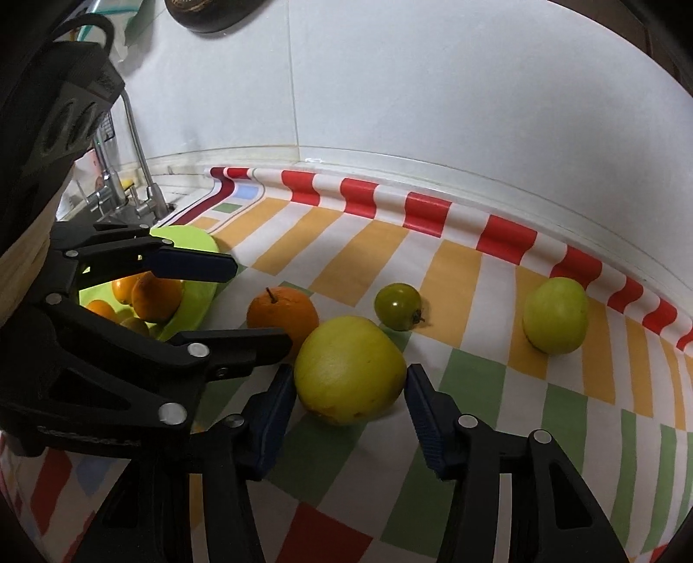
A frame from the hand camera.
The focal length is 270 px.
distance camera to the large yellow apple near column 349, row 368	100 millimeters
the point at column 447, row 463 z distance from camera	62 millimeters
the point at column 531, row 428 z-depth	110 millimeters
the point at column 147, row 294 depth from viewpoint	138 millimeters
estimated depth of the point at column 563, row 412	112 millimeters
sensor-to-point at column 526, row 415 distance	116 millimeters
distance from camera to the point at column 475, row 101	150 millimeters
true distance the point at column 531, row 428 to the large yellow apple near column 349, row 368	111 millimeters
